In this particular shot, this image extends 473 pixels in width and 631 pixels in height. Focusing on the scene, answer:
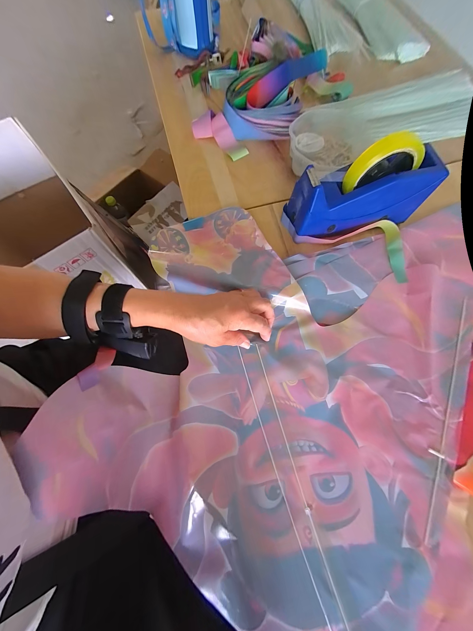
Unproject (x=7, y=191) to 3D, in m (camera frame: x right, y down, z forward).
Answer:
(-0.759, -0.409, 0.703)

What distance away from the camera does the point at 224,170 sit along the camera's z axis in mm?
425

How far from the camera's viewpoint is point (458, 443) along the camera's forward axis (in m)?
0.268

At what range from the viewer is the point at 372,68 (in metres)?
0.540

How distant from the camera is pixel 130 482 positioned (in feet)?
0.942

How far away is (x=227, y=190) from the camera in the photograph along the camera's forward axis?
0.413 meters

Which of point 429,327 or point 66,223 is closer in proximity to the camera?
point 429,327

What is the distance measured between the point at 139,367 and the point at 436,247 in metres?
0.522

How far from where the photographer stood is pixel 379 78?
553 millimetres

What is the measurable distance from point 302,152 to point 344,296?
0.293m

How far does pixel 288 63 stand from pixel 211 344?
61.9cm

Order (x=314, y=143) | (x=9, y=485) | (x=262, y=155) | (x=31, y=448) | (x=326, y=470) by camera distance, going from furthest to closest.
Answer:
(x=262, y=155) → (x=314, y=143) → (x=326, y=470) → (x=31, y=448) → (x=9, y=485)

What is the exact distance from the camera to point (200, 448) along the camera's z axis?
27.7 cm

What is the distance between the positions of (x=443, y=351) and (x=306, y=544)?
0.309 meters

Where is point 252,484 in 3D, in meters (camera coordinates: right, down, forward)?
(0.020, 0.210, 0.264)

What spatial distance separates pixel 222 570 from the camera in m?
0.244

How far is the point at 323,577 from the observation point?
239 mm

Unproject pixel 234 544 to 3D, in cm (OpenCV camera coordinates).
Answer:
(-0.3, 26.3, 24.4)

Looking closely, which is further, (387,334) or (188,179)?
(188,179)

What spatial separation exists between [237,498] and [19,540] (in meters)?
0.199

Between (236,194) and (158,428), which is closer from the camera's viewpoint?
(158,428)

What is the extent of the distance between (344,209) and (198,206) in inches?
10.05

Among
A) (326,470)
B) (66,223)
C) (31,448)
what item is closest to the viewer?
(31,448)
